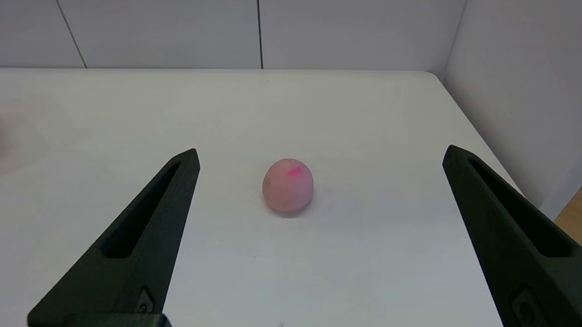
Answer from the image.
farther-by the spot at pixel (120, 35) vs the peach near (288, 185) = 33cm
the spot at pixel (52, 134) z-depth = 50cm
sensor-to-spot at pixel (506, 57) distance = 48cm
